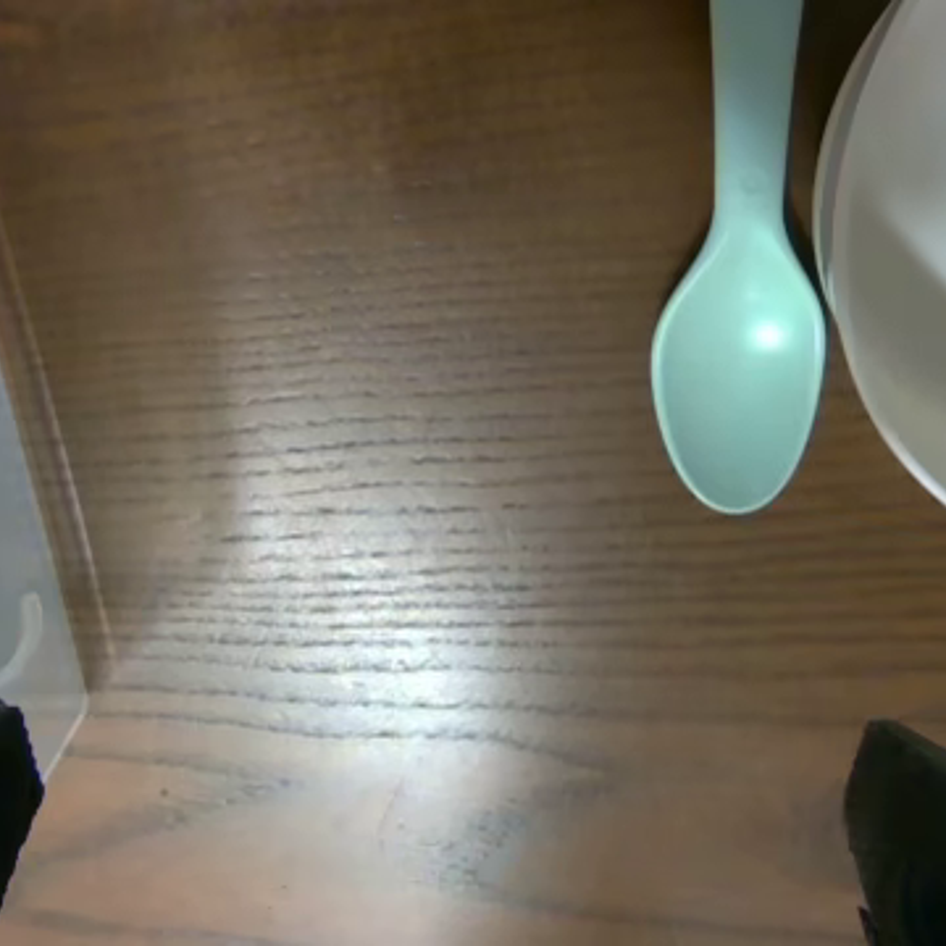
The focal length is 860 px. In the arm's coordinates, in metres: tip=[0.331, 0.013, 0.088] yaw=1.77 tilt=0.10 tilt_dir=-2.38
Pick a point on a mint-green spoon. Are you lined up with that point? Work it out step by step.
Mint-green spoon: pixel (742, 337)
Where the gripper would land: (456, 474)
Error right in the picture ≈ 0.055 m
Error up in the picture ≈ 0.034 m
Picture right, in the arm's axes = (cos(yaw), sin(yaw)) = (cos(1.77), sin(1.77)) = (-0.198, 0.980)
Picture up, in the arm's axes = (-sin(yaw), cos(yaw)) = (-0.980, -0.198)
Move = error right × picture right + error up × picture up = 0.055 × (-0.198, 0.980) + 0.034 × (-0.980, -0.198) = (-0.044, 0.047) m
New position = tip + move = (0.331, 0.013) + (-0.044, 0.047) = (0.287, 0.060) m
Length of the move = √((-0.044)² + 0.047²) = 0.064 m
Lined up (within 0.02 m)? 0.064 ≥ 0.02, so no
